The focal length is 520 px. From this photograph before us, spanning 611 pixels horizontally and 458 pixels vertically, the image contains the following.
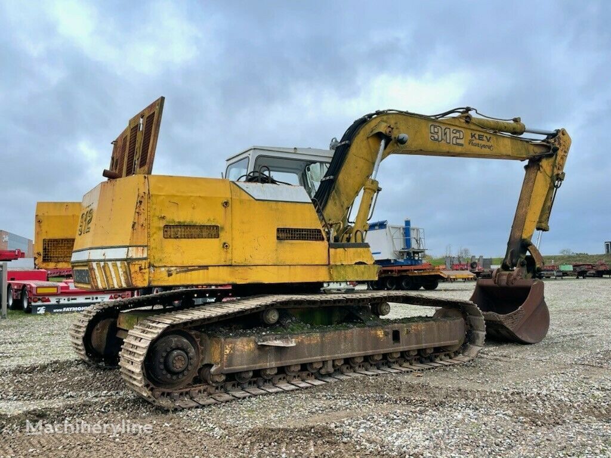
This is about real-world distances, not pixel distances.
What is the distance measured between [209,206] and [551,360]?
544cm

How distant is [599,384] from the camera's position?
20.1 feet

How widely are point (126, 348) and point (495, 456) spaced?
147 inches

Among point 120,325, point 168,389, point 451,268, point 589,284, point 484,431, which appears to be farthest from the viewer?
point 451,268

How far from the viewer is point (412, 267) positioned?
26000 mm

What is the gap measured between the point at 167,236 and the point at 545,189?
295 inches

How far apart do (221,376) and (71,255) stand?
2710mm

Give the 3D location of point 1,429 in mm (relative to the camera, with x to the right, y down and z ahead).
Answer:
(-2743, 1811, 4711)

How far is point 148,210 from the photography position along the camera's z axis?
18.8ft

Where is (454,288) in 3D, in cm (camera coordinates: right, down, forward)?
(722, 290, 2523)

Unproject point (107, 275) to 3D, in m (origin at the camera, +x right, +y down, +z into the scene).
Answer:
(-2.17, 0.51, 5.72)

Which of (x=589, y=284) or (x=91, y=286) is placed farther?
(x=589, y=284)

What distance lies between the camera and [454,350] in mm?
7863

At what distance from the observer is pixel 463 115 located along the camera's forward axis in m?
9.27

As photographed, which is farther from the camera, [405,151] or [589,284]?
[589,284]

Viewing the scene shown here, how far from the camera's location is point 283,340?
6.12 meters

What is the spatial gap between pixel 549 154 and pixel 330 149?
15.6ft

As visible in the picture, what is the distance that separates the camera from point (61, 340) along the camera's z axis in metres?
10.0

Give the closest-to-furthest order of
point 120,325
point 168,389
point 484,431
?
point 484,431 → point 168,389 → point 120,325

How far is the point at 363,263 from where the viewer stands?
6953 millimetres

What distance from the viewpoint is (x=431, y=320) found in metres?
7.57

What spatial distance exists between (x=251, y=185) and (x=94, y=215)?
1.89m

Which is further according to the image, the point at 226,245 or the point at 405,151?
the point at 405,151
